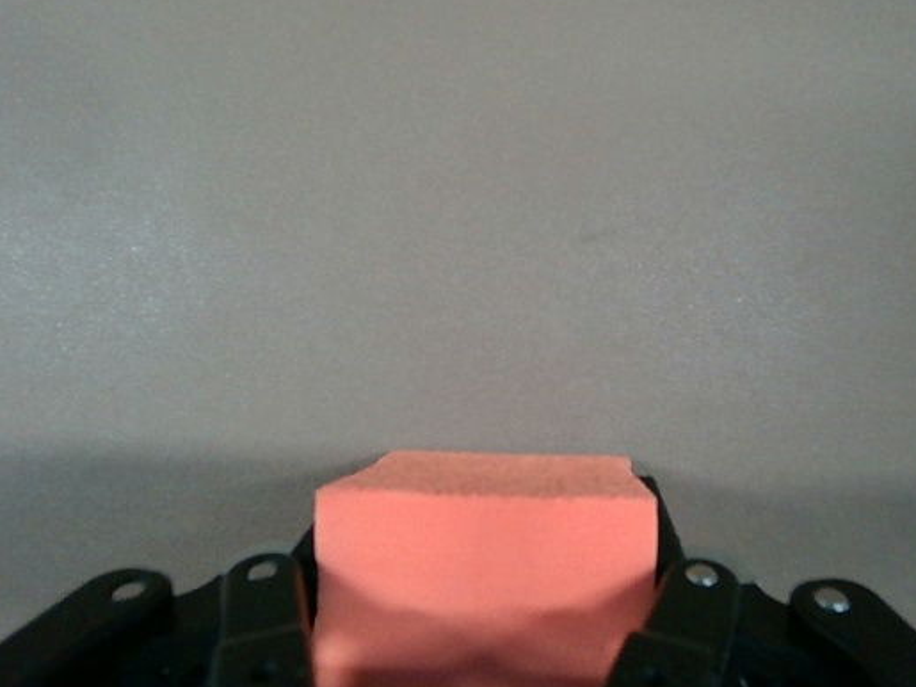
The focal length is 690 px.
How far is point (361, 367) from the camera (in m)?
0.175
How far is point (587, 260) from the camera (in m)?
0.184
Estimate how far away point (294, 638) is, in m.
0.090
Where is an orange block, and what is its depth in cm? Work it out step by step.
Pixel: (477, 572)
Edges: (319, 570), (653, 570)
Span in pixels = 653 − 319 = 334 px
True span ≈ 5.9 cm
Depth = focal length × true span / span in pixels = 690 × 5.9 / 334 = 12.2 cm
